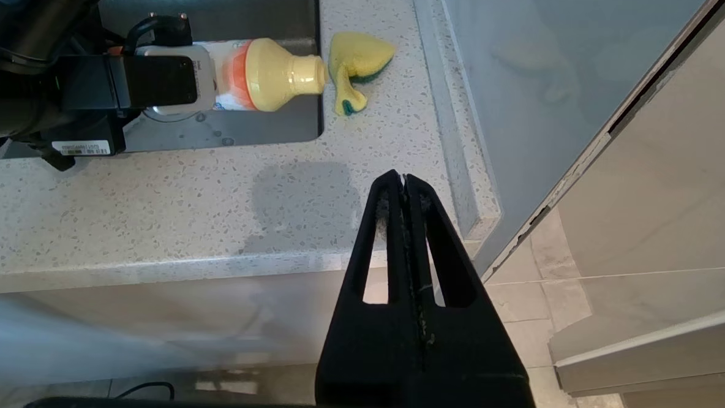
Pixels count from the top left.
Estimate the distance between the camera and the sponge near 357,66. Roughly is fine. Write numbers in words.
thirty-four centimetres

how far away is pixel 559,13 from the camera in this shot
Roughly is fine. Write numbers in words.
seventeen centimetres

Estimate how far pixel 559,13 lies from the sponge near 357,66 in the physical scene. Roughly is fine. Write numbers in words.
nineteen centimetres

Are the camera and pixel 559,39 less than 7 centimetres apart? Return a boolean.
false

